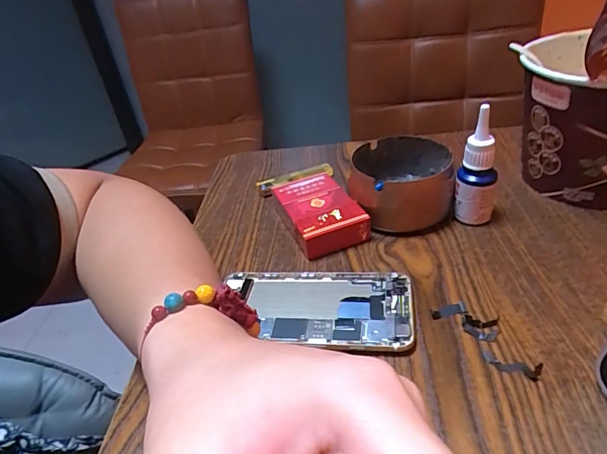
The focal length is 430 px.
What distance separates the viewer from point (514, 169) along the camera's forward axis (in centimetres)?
40.9

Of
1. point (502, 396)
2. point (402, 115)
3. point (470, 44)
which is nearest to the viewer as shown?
point (502, 396)

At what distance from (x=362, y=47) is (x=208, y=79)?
561 millimetres

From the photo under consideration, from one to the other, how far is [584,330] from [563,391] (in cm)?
4.9

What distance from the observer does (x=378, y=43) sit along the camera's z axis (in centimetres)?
91.8

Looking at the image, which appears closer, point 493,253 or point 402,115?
point 493,253

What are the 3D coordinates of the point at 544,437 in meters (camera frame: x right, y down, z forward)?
(0.118, 0.103, 0.210)

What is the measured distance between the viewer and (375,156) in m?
0.393

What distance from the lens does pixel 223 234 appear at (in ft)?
1.250

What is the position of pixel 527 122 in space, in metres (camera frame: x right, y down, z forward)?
(0.186, -0.087, 0.357)

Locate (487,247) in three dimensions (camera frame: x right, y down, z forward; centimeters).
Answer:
(14.1, 1.6, 32.7)

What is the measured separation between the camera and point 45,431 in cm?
50.5

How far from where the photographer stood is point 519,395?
0.229 m

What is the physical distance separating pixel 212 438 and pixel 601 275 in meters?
0.287

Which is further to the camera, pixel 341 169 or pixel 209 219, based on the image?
pixel 341 169

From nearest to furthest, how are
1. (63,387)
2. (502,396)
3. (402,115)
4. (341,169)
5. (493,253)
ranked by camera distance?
(502,396) → (493,253) → (341,169) → (63,387) → (402,115)

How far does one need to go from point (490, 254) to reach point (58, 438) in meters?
0.518

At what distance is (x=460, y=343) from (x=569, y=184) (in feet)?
0.598

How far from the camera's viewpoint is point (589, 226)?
1.098ft

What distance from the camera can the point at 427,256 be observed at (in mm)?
327

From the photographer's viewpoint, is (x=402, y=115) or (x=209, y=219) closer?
(x=209, y=219)

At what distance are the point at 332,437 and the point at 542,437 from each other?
0.162m

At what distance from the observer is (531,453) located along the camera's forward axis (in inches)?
8.07
